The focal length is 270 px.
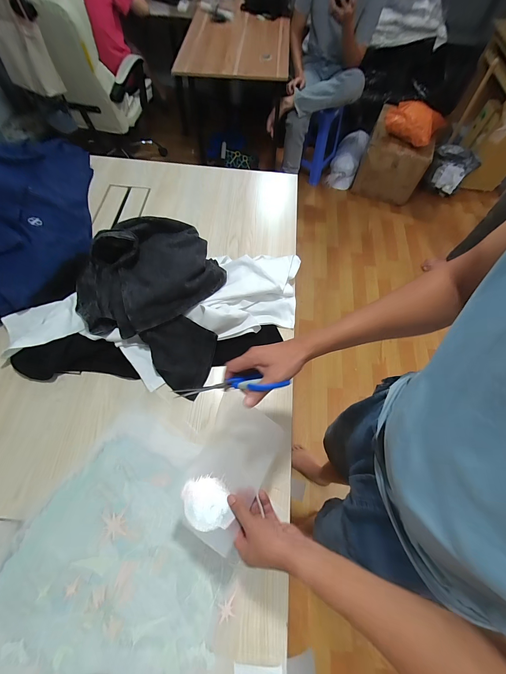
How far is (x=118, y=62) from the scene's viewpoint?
5.500 feet

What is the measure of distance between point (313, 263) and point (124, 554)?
5.350ft

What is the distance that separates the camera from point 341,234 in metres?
1.840

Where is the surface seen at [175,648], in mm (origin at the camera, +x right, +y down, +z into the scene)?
(-133, 535, 468)

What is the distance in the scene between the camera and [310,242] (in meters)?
1.787

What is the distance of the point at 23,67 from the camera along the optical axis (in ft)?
4.569

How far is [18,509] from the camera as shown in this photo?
54.8cm

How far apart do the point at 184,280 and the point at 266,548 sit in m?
0.562

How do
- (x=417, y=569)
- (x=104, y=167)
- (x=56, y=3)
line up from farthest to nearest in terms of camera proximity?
(x=56, y=3), (x=104, y=167), (x=417, y=569)

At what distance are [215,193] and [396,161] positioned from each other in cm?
137.2

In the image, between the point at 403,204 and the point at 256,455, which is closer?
the point at 256,455

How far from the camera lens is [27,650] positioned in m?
0.458

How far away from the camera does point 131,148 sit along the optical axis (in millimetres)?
2144

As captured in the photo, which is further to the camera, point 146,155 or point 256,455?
point 146,155

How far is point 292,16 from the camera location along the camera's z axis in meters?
1.739

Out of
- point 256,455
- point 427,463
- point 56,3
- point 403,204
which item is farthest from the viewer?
point 403,204

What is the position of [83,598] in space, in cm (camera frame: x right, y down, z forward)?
(-30.5, 47.1, 49.2)

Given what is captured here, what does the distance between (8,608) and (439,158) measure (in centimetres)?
282.6

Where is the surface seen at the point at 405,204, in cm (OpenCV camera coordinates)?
(111.4, -96.6, 199.1)

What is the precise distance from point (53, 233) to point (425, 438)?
991 mm

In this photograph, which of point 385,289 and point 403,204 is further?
point 403,204

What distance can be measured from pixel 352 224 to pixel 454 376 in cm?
184.8

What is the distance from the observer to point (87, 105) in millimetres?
1653
